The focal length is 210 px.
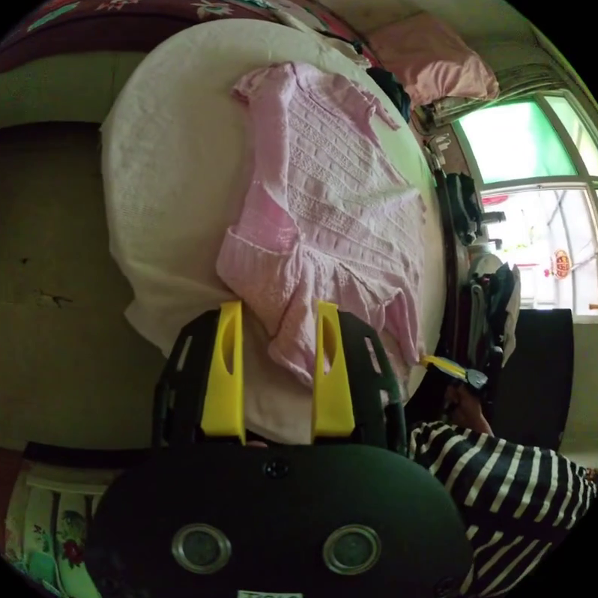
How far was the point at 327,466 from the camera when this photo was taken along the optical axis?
4.5 centimetres

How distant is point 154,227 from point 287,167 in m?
0.156

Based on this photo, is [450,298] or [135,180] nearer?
[135,180]

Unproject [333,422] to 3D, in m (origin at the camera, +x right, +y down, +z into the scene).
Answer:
(0.012, 0.041, 0.063)

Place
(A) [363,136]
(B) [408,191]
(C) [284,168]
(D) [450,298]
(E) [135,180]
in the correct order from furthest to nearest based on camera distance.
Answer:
(D) [450,298] → (B) [408,191] → (A) [363,136] → (C) [284,168] → (E) [135,180]

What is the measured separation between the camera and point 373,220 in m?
0.338

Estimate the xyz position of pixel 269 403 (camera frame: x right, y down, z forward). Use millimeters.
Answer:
(-31, 114, 211)

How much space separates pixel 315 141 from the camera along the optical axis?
249 mm

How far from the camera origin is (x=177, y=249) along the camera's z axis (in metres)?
0.149

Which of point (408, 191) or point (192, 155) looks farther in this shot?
point (408, 191)

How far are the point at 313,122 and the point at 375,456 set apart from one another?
36.9 centimetres

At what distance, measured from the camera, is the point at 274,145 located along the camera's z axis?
0.667ft

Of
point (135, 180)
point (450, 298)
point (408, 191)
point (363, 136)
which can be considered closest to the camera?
point (135, 180)

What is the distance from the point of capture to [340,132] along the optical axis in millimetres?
298

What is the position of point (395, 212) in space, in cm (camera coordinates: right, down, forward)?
(21.0, -18.6, 41.1)

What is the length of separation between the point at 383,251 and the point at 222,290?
28.6 cm

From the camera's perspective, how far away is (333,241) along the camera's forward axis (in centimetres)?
26.2

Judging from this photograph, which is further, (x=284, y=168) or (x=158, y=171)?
(x=284, y=168)

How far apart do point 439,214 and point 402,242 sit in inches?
22.07

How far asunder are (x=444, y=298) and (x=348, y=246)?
67.6 centimetres

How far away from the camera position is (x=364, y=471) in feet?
0.145

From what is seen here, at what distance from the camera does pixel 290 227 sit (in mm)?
200
